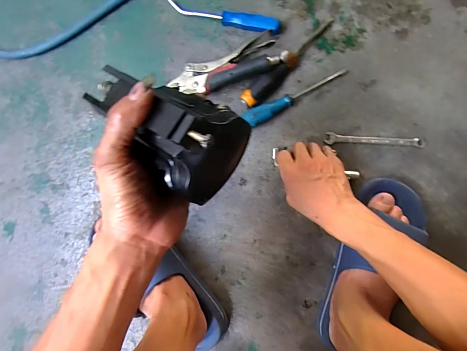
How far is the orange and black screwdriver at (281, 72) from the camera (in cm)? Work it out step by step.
Edge pixels: (244, 103), (333, 19)
Real span across the view ≈ 20.0 cm
Span in pixels = √((333 - 244)² + (103 - 19)²) = 122 px
Focal length ≈ 290 px
Distance from the camera = focal length · real span / span in pixels = 290 · 20.0 / 122 = 47.5 cm
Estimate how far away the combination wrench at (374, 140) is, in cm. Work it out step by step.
Edge pixels: (324, 139), (425, 141)
Real span across the view ≈ 16.6 cm
Span in pixels = √((425 - 324)² + (141 - 139)²) = 101 px
Distance from the camera = focal length · real span / span in pixels = 290 · 16.6 / 101 = 47.7 cm
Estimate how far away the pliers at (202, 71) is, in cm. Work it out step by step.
Edge pixels: (166, 86), (276, 40)
Real span across the view ≈ 19.7 cm
Span in pixels = √((276 - 166)² + (86 - 40)²) = 119 px
Distance from the camera = focal length · real span / span in pixels = 290 · 19.7 / 119 = 48.0 cm
